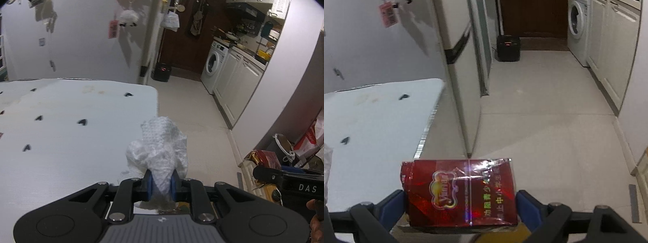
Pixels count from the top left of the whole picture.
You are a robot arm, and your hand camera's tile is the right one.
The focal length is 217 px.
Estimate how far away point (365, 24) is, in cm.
76.8
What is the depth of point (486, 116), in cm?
162.3
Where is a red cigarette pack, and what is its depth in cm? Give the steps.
Pixel: (461, 194)
Edge pixels: (405, 196), (515, 195)
Span in pixels = sqrt((515 - 405)**2 + (196 - 195)**2) = 110 px
Physical span ~ 6.7 cm
Distance from the camera = focal length * physical span / span in pixels = 217 * 6.7 / 110 = 13.2 cm
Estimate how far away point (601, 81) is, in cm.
154.0
